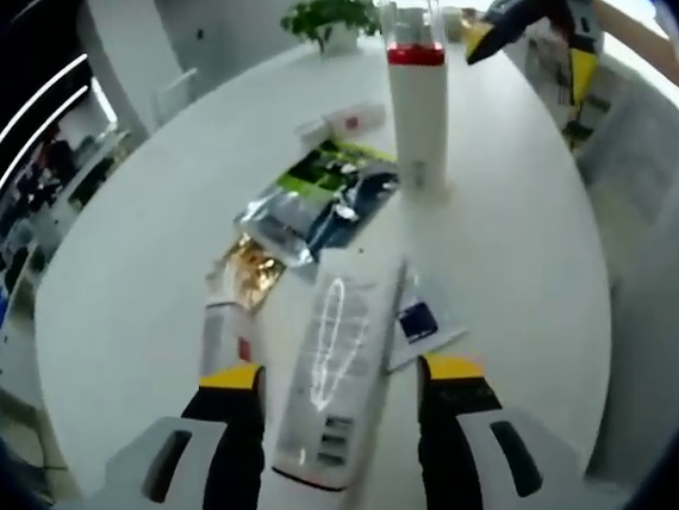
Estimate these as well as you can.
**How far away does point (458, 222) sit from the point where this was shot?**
0.191 metres

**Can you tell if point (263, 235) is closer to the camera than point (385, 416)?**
nope

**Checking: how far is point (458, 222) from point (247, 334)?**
0.182 metres

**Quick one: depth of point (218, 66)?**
2.220 metres

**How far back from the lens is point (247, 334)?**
0.160 metres

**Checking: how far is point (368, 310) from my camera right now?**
0.145 metres

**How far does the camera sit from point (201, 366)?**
0.134 metres

